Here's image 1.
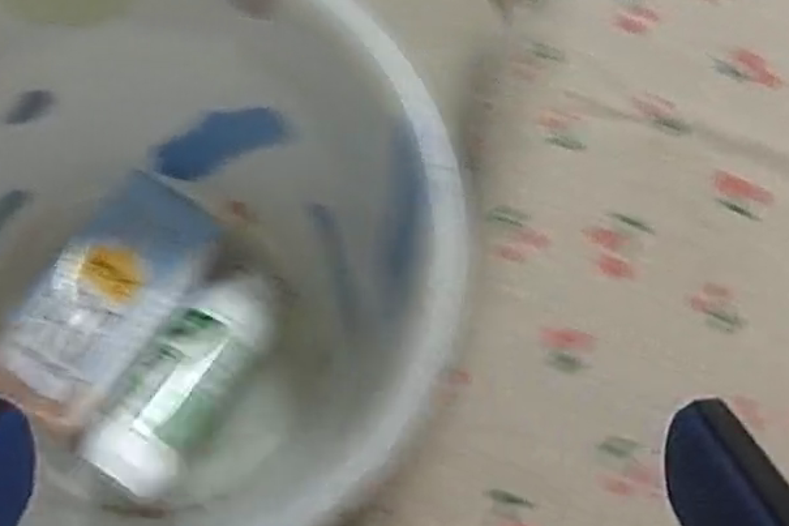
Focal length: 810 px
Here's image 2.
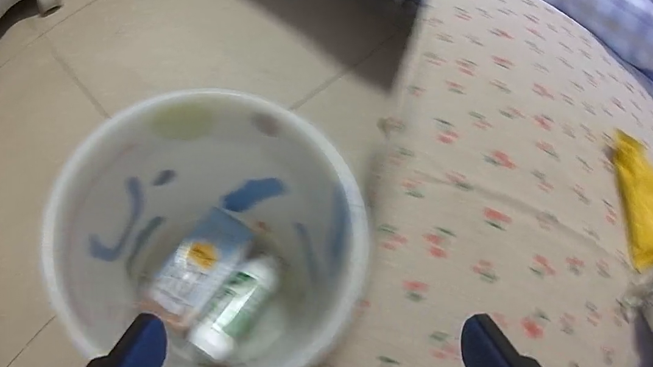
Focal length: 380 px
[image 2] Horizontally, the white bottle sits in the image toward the left.
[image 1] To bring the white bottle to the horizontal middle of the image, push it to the right.
